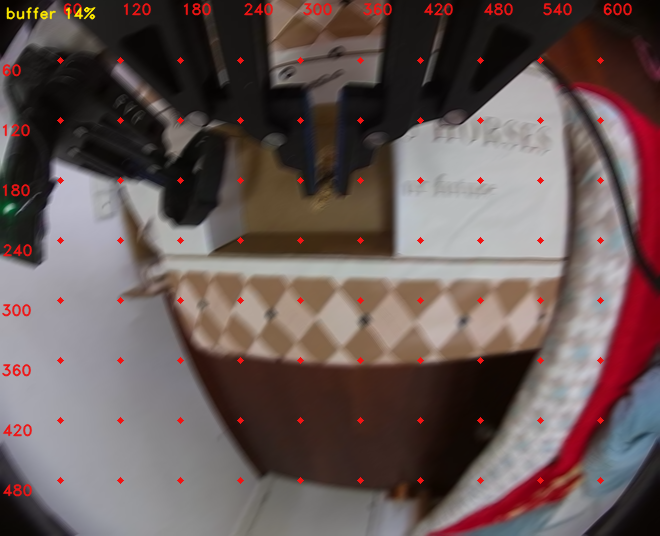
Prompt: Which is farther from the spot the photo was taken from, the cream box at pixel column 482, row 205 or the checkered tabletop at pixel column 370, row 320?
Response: The checkered tabletop.

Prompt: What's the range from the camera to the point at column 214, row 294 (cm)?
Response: 33.4 cm.

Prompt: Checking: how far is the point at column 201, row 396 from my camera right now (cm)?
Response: 101.5 cm.

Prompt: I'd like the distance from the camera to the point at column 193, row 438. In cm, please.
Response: 88.2 cm.

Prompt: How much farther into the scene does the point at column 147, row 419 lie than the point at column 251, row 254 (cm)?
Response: 43.9 cm.

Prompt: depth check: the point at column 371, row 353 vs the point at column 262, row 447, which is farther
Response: The point at column 262, row 447.

